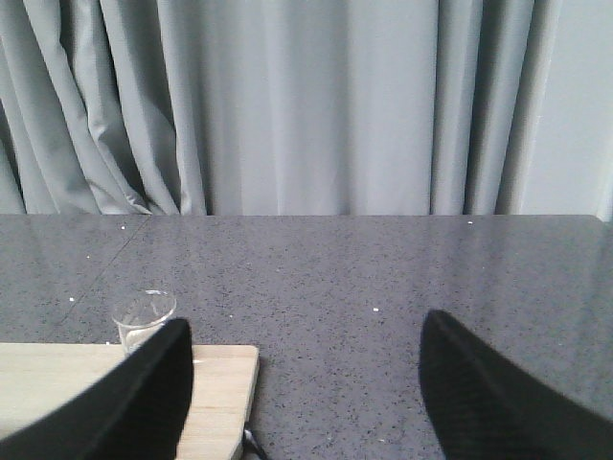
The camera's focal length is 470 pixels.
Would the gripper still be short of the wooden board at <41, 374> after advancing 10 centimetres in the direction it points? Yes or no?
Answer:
Yes
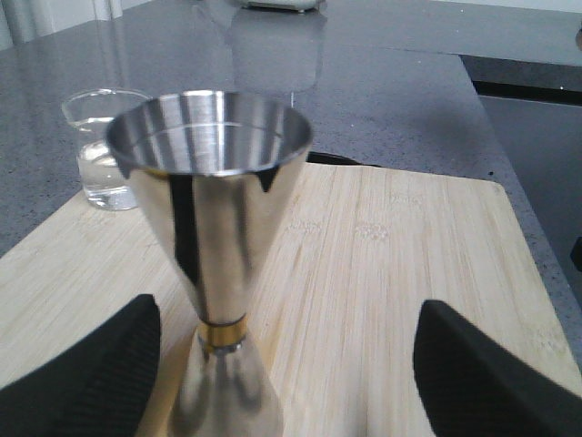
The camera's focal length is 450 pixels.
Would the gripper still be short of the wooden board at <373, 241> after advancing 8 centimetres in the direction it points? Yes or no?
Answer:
Yes
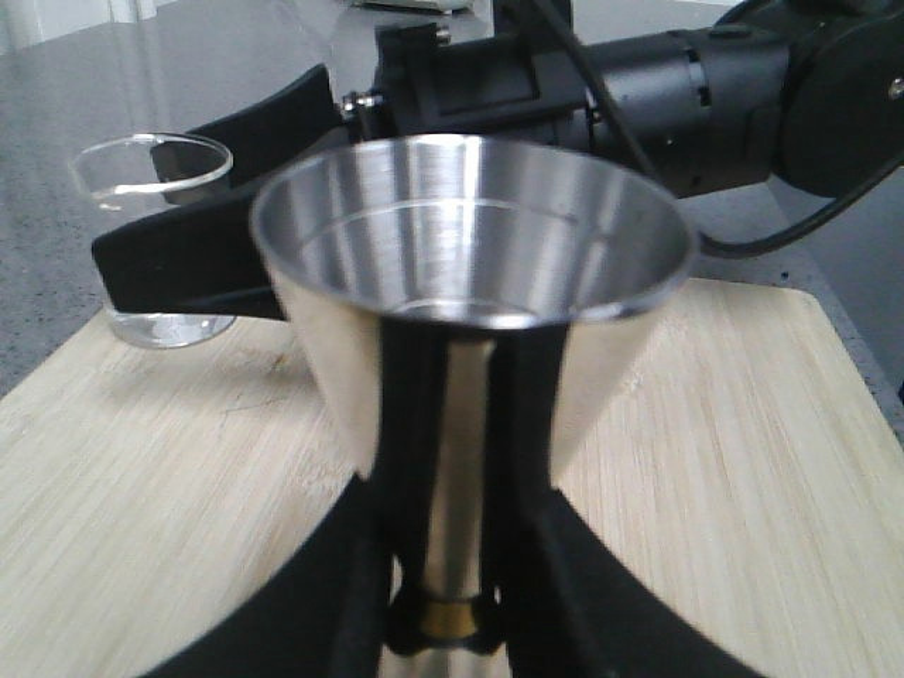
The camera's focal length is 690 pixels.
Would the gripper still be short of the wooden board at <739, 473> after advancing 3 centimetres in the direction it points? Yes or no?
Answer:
Yes
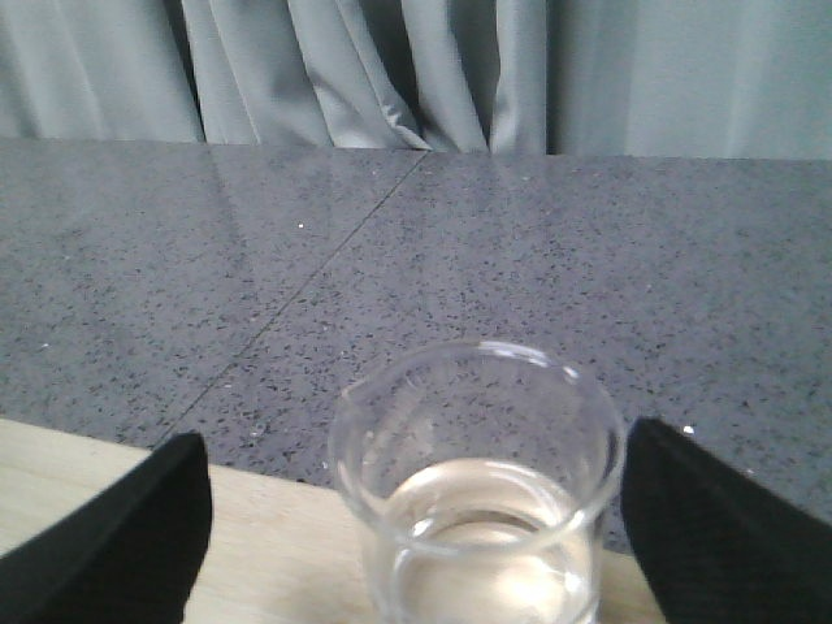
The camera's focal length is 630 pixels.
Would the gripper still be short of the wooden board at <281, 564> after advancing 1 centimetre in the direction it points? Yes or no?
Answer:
Yes
